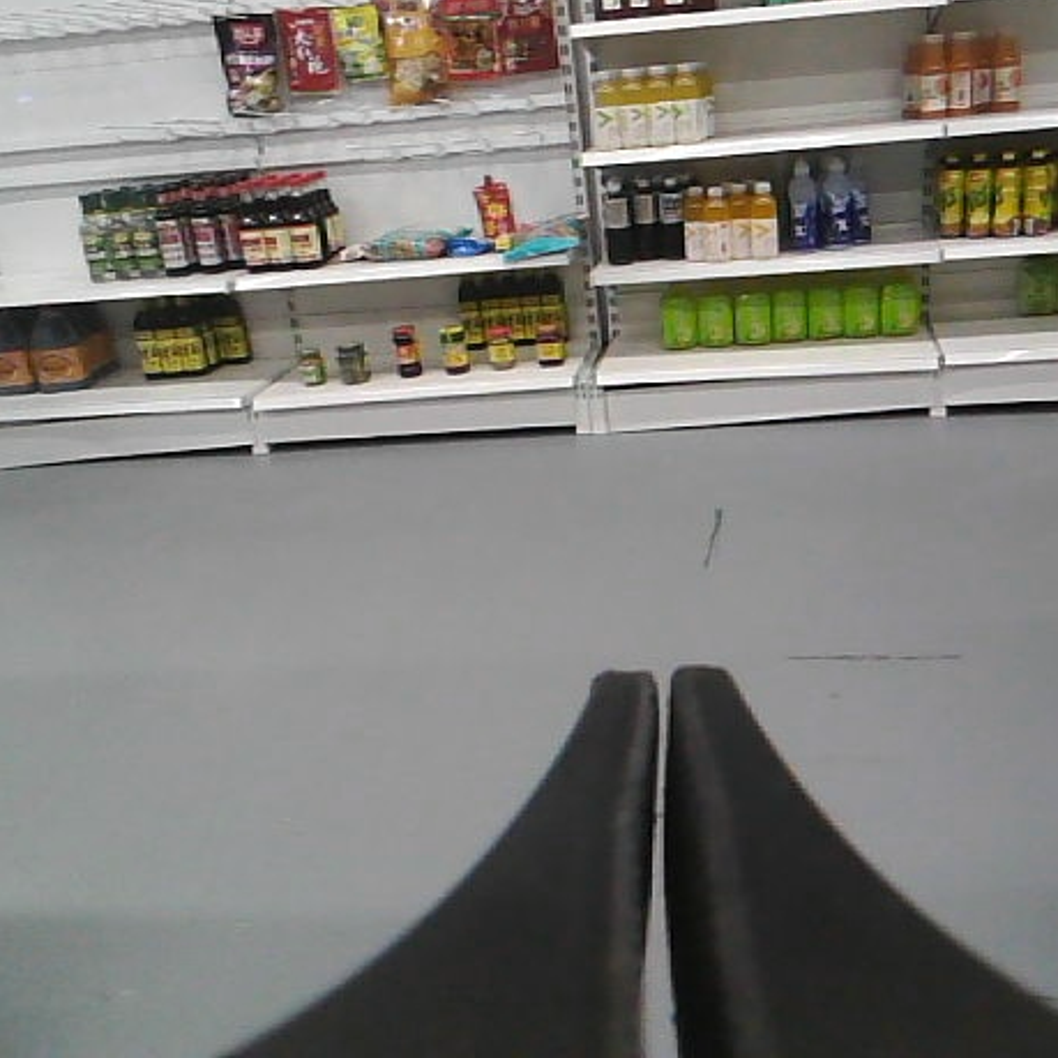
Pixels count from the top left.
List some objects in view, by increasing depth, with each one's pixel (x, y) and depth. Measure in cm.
1. white store shelf: [877, 132]; 275.5 cm
2. orange juice bottle: [764, 210]; 282.4 cm
3. orange juice bottle: [738, 199]; 283.6 cm
4. orange juice bottle: [715, 206]; 284.5 cm
5. white store shelf: [900, 245]; 288.1 cm
6. green bottle: [824, 303]; 300.0 cm
7. red snack bag: [307, 35]; 302.8 cm
8. green bottle: [678, 310]; 304.4 cm
9. small jar: [452, 337]; 305.2 cm
10. small jar: [406, 349]; 305.5 cm
11. small jar: [353, 363]; 306.2 cm
12. small jar: [552, 346]; 307.2 cm
13. small jar: [499, 337]; 308.5 cm
14. small jar: [312, 367]; 312.7 cm

